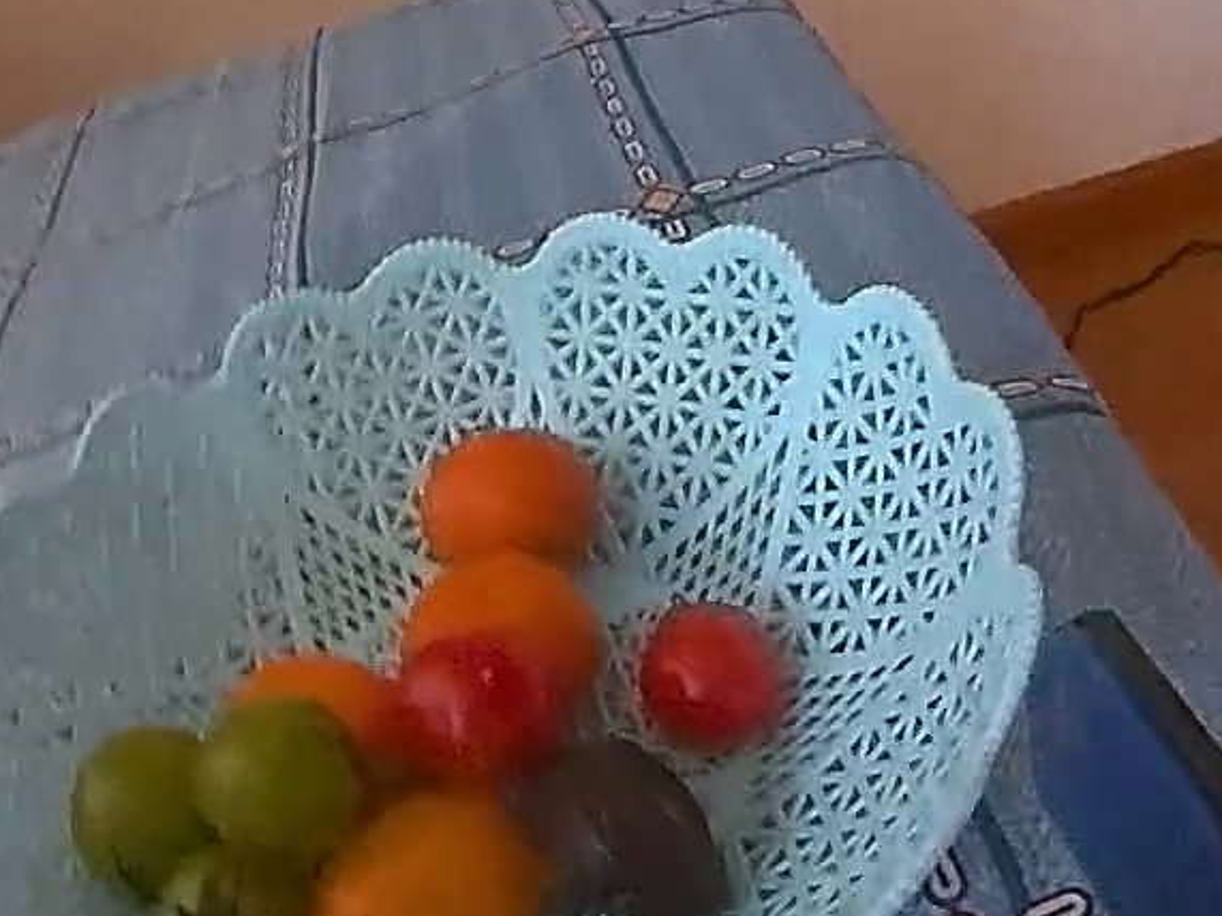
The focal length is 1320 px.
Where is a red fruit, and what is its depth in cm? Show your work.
Pixel: (713, 679)
Opposite edges: (638, 678), (788, 678)
Size in the image = 788 - 638 = 150 px
Real size: about 2.8 cm
Distance = focal length * real size / size in the image = 1320 * 2.8 / 150 = 24.6 cm
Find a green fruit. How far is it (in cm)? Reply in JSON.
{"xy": [131, 816], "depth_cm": 21.7}
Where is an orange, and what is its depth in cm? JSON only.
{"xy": [426, 912], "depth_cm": 19.4}
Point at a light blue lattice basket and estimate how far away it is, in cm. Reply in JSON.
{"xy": [797, 459], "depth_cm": 26.8}
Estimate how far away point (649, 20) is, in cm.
52.2
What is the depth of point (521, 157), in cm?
45.4
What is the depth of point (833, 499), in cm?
25.6
